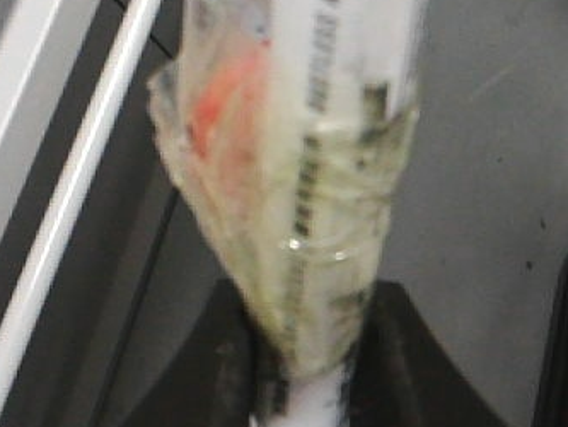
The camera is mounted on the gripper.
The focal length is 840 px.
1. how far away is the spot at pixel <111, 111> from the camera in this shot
Maybe 11.5in.
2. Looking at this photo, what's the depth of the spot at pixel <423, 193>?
Its depth is about 37.2in.
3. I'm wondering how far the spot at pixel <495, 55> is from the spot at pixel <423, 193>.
They're about 7.2in apart.
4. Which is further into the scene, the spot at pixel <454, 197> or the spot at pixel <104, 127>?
The spot at pixel <454, 197>, it's more distant.
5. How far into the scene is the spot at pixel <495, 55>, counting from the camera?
Estimated at 37.6in.
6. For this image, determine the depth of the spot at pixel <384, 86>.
It's roughly 3.1in from the lens.
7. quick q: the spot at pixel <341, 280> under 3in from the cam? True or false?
false
